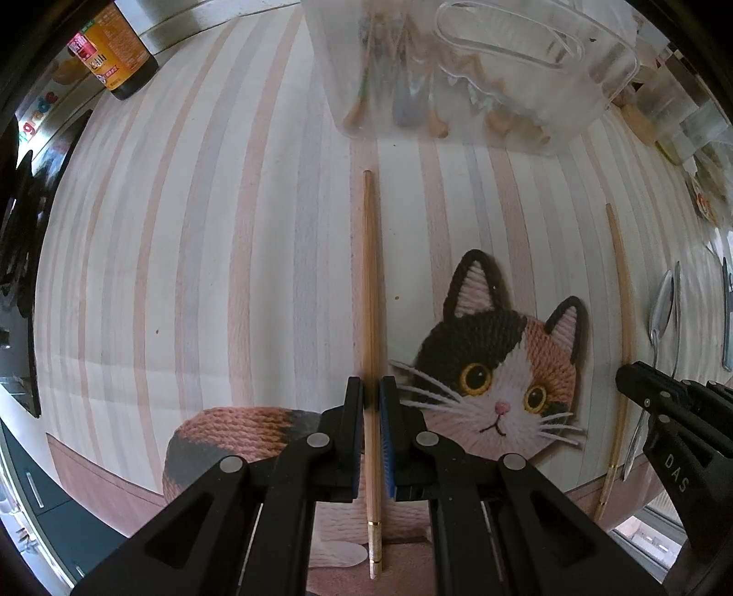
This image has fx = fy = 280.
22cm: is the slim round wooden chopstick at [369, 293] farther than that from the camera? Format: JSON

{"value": false}

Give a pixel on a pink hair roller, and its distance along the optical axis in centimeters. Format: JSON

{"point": null, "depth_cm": null}

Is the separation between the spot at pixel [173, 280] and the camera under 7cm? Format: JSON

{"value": false}

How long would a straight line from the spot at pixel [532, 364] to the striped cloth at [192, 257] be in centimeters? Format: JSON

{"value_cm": 18.7}

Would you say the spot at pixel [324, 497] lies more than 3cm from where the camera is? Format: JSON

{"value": true}

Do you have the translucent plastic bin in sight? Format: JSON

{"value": true}

